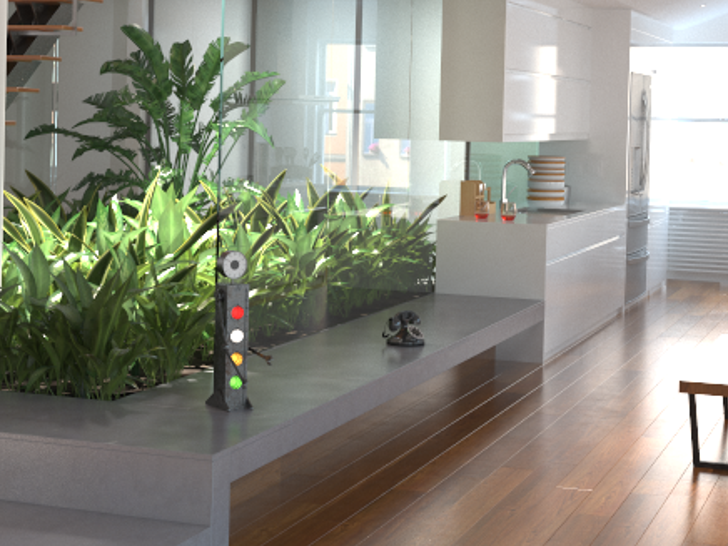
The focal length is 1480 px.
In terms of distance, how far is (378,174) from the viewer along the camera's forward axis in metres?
7.88

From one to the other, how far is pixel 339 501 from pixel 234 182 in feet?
4.80

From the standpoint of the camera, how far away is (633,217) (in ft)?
36.7

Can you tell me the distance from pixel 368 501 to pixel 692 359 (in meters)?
3.93

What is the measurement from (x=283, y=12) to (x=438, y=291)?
2768 mm

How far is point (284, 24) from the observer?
661 cm

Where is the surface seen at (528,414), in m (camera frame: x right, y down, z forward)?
(0.79, 0.68, 7.21)

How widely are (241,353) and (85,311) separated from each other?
68 centimetres

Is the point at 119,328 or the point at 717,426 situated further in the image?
the point at 717,426

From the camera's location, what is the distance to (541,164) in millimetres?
10335

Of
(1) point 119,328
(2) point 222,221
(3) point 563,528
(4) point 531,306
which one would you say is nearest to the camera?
(3) point 563,528

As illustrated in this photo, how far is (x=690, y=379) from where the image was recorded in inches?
238

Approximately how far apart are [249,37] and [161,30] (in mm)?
4016

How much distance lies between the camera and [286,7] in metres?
6.61

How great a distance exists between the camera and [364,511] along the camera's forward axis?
214 inches

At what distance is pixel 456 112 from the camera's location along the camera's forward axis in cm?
875

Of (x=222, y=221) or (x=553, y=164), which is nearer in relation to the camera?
(x=222, y=221)

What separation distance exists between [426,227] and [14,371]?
3.18 meters

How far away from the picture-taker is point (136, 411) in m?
5.27

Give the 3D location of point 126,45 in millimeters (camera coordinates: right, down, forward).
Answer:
(-1633, -1558, 10118)

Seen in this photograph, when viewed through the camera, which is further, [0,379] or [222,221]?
[222,221]

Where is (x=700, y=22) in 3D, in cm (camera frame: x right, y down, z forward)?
(299, -222, 1294)

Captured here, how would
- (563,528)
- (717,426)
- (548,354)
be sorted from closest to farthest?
1. (563,528)
2. (717,426)
3. (548,354)
